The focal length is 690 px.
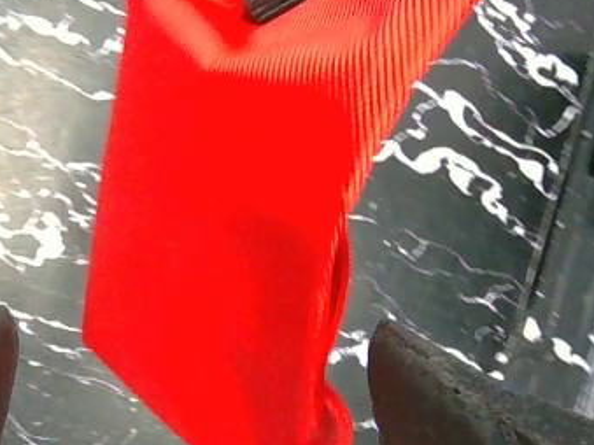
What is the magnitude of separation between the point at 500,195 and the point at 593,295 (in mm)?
107

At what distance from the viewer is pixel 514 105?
0.52m

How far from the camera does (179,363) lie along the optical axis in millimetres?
184

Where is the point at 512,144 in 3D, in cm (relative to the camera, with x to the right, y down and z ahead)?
(15.0, -5.5, 51.3)

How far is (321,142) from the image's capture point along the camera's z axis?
133 millimetres

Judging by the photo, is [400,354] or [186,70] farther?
[186,70]

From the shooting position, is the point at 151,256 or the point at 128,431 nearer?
the point at 151,256

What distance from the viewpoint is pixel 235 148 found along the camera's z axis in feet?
0.50

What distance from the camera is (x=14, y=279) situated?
0.35 m

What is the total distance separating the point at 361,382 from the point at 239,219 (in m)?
0.31

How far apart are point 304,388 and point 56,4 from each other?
0.31 metres

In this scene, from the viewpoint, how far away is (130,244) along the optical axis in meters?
0.19

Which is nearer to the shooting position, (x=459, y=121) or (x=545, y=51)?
(x=459, y=121)

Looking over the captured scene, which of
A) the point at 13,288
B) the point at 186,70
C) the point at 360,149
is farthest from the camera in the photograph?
the point at 13,288

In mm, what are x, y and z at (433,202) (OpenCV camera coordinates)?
(90, -13, 478)

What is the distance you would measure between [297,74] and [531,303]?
413 millimetres

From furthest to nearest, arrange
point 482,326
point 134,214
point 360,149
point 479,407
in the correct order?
1. point 482,326
2. point 134,214
3. point 360,149
4. point 479,407

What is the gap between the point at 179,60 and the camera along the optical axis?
16.9 cm

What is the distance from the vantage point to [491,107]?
1.665 ft

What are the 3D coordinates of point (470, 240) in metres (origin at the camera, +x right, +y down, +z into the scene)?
(0.116, 0.013, 0.489)

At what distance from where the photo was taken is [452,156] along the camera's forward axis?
0.49 m

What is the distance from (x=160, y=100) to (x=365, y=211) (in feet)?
0.96

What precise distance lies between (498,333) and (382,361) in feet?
1.23
